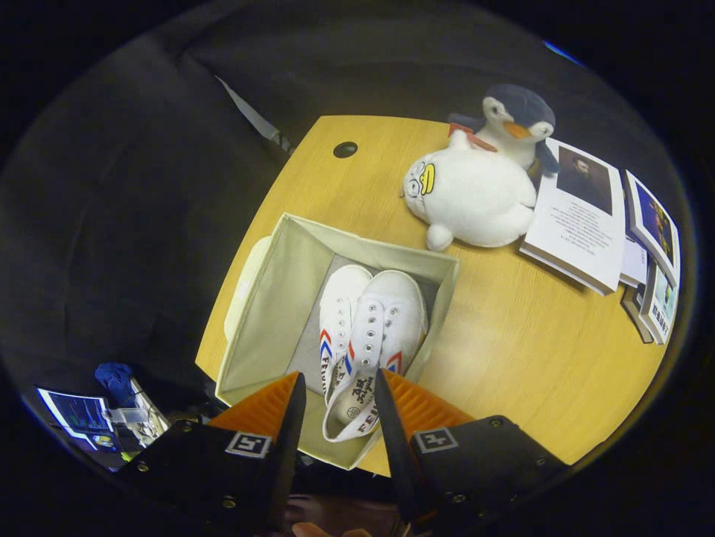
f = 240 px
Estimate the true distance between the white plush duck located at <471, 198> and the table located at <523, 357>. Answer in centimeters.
28.1
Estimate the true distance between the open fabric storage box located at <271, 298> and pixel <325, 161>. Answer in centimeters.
41.1
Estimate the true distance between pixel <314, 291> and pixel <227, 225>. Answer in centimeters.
67.1
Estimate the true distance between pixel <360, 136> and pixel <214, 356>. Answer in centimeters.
70.0
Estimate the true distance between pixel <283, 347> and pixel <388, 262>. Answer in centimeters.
22.4
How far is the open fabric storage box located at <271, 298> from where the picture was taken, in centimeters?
29.8
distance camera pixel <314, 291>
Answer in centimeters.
40.0
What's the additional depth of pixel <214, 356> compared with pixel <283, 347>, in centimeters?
10.9
